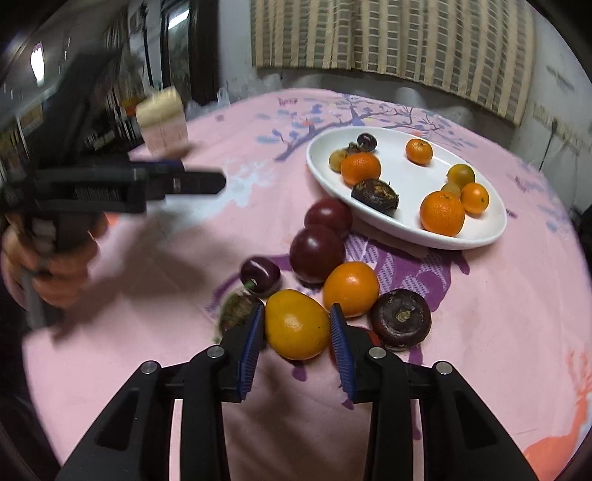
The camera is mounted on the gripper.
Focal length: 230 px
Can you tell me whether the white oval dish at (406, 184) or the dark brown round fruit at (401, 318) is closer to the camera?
dark brown round fruit
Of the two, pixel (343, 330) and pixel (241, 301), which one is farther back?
pixel (241, 301)
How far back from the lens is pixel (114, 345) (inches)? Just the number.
5.0
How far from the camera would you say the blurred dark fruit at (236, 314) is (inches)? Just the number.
5.2
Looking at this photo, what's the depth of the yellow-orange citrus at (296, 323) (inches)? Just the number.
4.5
